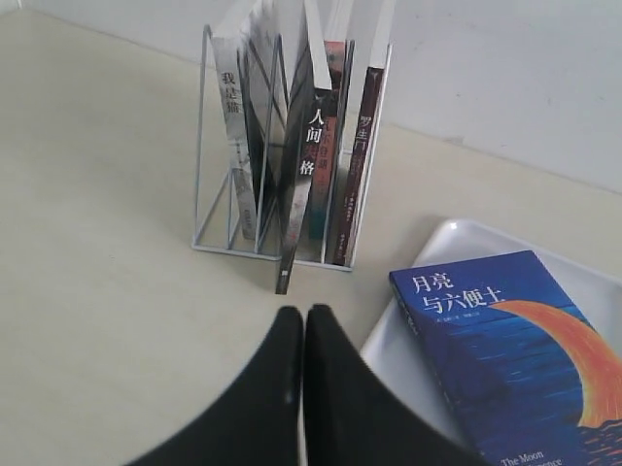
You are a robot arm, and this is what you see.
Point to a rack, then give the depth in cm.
[201, 146], 60.4 centimetres
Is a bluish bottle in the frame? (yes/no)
No
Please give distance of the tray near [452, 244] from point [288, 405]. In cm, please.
43.9
